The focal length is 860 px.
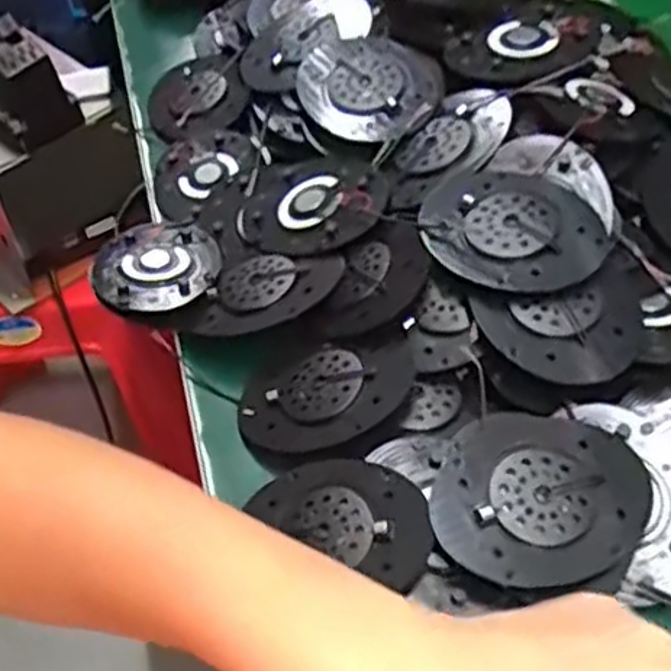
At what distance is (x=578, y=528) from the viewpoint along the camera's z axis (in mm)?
346

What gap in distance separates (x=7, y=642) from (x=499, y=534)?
1.716 ft

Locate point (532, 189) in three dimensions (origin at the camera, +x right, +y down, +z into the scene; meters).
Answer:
(0.091, -0.067, 0.441)

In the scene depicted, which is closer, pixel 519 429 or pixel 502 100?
pixel 519 429

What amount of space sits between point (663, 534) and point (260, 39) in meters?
0.38

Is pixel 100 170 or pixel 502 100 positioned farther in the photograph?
pixel 100 170

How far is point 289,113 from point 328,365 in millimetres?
182

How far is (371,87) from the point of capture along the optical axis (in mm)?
508

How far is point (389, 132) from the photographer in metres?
0.49

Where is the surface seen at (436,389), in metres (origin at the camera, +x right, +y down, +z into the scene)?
(0.046, 0.026, 0.410)

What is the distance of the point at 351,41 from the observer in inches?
20.89

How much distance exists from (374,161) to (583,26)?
14.7 centimetres

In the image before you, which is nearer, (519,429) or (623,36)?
(519,429)

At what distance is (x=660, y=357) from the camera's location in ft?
1.32

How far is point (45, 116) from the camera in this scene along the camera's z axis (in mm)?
788

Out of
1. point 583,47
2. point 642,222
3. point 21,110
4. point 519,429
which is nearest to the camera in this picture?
point 519,429

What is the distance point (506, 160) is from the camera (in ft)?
1.51

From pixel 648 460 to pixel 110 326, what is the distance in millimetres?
640

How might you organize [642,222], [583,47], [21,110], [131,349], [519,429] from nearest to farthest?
[519,429]
[642,222]
[583,47]
[21,110]
[131,349]

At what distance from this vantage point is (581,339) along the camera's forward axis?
401 millimetres

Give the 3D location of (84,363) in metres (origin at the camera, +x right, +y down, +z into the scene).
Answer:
(-0.272, 0.029, 0.917)

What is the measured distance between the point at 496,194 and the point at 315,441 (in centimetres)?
14.8

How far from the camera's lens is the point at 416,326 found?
421 mm
